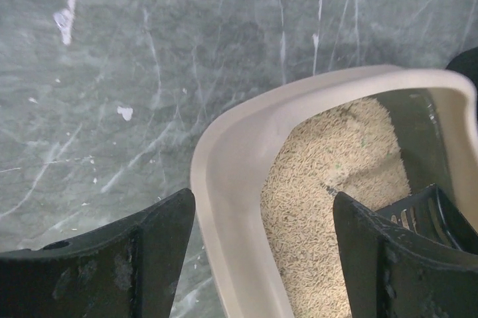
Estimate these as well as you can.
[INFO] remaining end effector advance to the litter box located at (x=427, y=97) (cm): 16
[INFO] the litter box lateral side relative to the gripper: right
